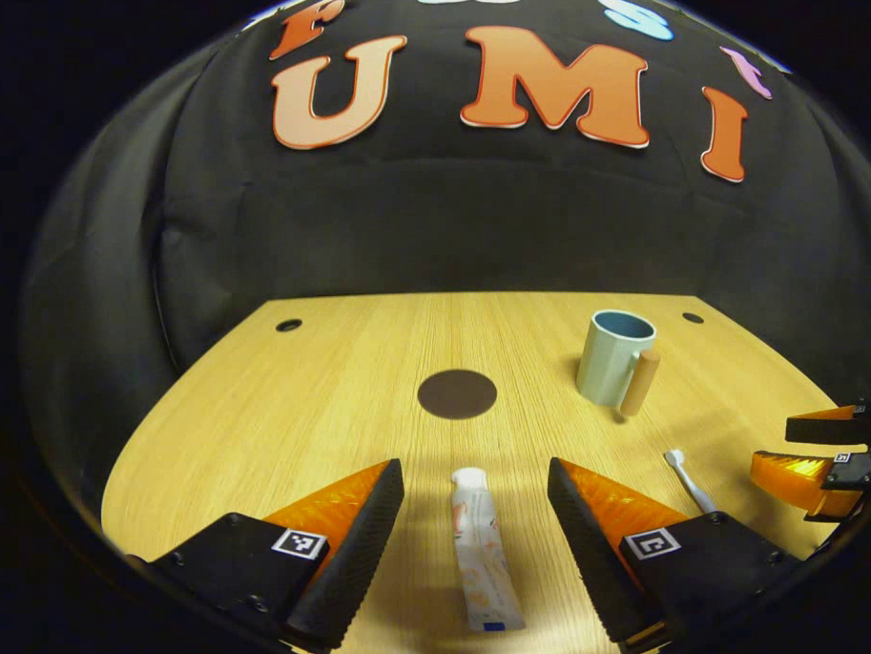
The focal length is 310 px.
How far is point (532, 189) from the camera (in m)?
0.554
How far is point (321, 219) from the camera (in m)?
0.569
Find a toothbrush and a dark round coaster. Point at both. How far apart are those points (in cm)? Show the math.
Toothbrush: pixel (687, 476), depth ~ 21.3 cm
Dark round coaster: pixel (458, 392), depth ~ 37.8 cm
Gap in the image plane ~ 23.6 cm
Depth gap = 37.8 - 21.3 = 16.5 cm
Total distance = sqrt(gap in the image plane**2 + depth gap**2) = sqrt(23.6**2 + 16.5**2) = 28.8 cm
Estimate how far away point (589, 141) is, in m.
0.474
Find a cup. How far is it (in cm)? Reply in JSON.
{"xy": [614, 355], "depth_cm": 29.6}
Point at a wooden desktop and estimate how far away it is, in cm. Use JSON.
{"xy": [323, 398], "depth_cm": 36.2}
